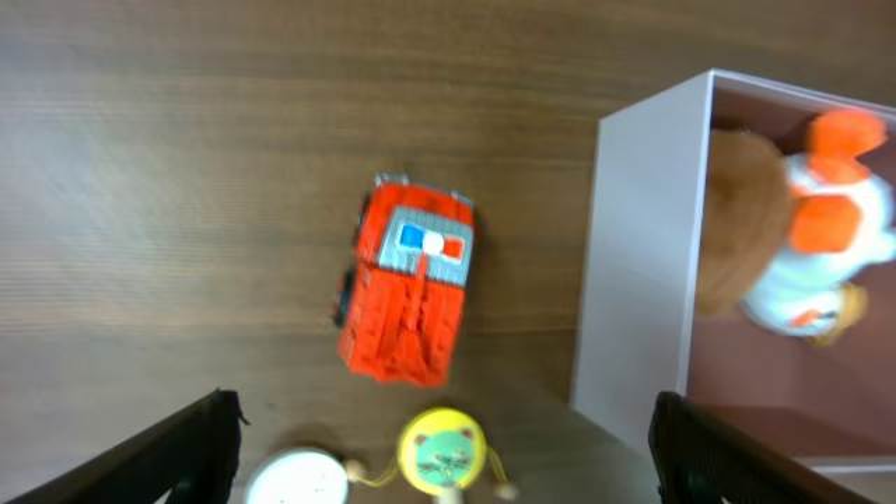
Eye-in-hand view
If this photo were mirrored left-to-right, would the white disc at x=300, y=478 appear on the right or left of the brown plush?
Right

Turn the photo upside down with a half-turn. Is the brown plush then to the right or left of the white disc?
Left

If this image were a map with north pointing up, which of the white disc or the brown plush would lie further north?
The brown plush

